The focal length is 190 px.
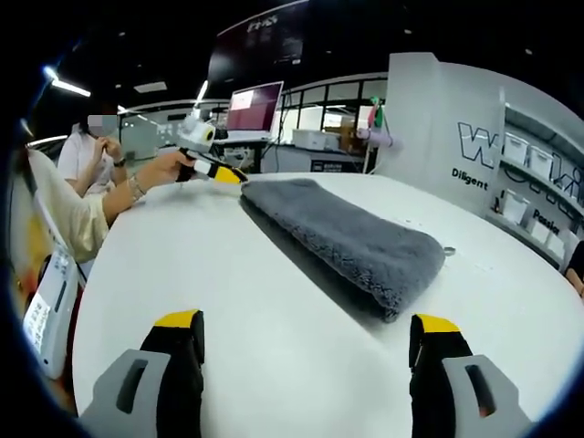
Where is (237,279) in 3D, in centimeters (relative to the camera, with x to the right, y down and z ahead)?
(-6.9, 5.5, 19.1)

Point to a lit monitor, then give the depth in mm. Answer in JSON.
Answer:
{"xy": [255, 105], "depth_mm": 697}

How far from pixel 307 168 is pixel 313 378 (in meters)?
2.255

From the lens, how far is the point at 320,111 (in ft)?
13.560

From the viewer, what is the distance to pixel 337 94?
3.603 metres

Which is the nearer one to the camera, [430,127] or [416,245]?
[416,245]

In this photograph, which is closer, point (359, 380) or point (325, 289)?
point (359, 380)

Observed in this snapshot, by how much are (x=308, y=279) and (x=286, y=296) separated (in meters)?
0.035

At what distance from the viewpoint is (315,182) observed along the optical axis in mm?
437

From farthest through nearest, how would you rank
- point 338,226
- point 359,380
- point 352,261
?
point 338,226 > point 352,261 > point 359,380

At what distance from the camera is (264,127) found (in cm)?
69.2

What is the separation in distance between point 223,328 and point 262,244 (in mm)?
141

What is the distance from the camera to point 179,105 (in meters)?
4.561

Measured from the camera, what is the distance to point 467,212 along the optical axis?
0.665 m

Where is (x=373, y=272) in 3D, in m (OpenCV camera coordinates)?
(0.063, 0.040, 0.161)

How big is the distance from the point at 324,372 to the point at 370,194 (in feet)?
1.807

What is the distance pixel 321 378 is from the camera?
10.6 centimetres

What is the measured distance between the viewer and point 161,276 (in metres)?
0.169
